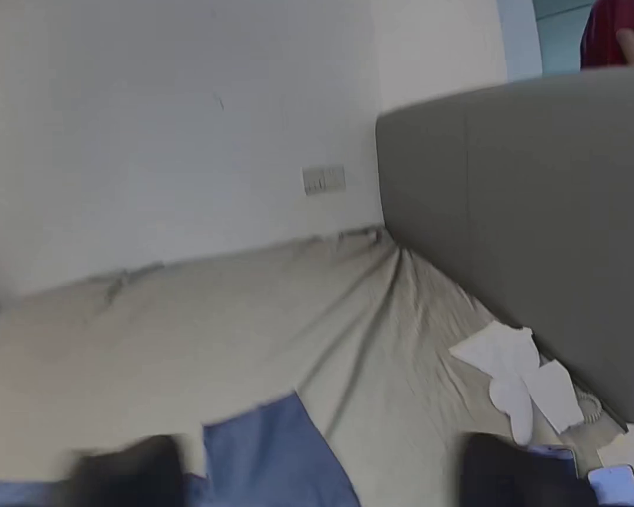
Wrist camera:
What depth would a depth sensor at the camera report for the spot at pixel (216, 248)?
1.45m
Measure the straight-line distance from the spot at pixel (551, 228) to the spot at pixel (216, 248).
1.29m
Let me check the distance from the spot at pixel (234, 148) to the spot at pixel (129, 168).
0.47m
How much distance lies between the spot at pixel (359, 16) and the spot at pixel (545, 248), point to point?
1.27m
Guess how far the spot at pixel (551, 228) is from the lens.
0.46m
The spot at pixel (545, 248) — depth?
0.48m
